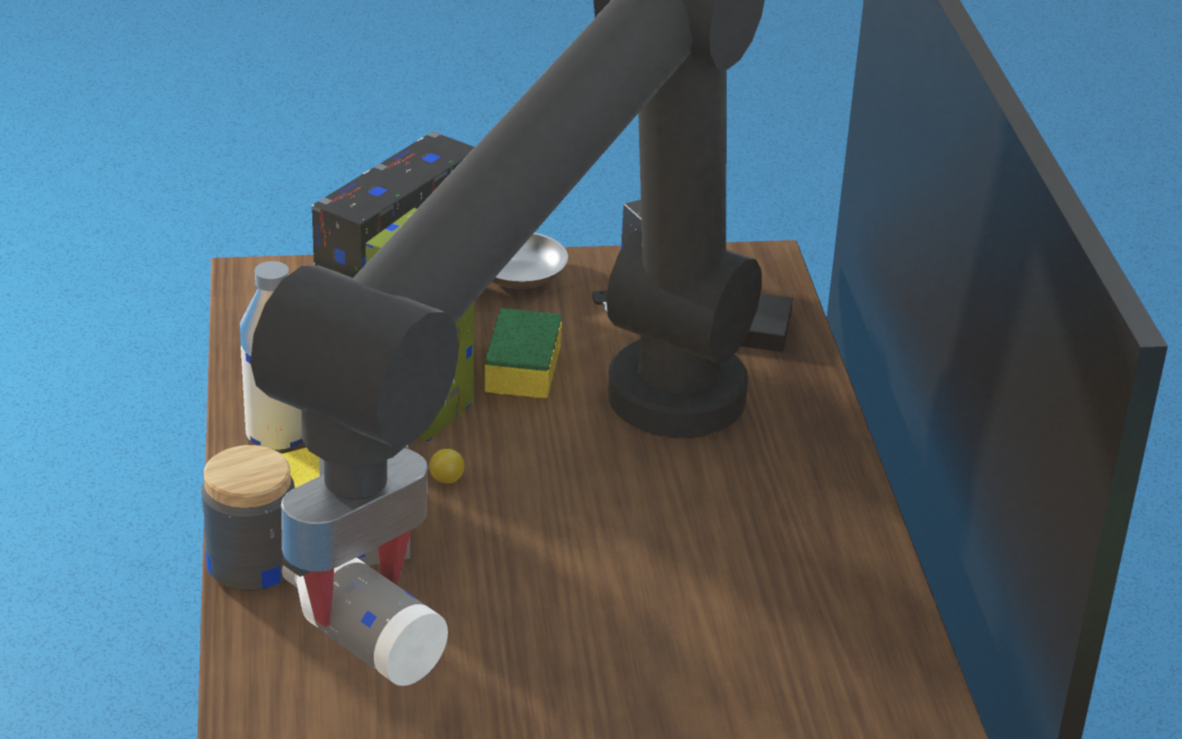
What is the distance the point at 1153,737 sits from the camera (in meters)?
2.875

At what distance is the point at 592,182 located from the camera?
13.147 feet

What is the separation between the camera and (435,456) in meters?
2.051

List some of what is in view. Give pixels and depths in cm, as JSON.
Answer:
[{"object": "jar", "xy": [245, 515], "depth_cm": 187.6}, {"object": "bottle", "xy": [379, 623], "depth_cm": 169.4}]

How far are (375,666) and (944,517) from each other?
62.8 centimetres

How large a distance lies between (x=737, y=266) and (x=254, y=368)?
0.595 m

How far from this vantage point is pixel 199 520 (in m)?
3.165

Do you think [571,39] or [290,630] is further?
[571,39]

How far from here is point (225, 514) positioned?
1.878 metres

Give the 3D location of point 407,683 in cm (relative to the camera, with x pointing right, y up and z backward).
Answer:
(-14.0, -23.9, -171.5)

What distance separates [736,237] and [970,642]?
1.914 metres

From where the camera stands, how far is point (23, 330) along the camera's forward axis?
3.545 metres

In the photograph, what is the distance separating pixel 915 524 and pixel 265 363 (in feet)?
2.659

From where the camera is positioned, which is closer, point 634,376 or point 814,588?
point 814,588

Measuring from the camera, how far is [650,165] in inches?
78.36

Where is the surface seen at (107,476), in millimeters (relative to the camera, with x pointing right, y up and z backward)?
(-696, -154, -3241)

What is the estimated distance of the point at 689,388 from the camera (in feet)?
7.009

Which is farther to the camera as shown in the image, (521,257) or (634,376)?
(521,257)
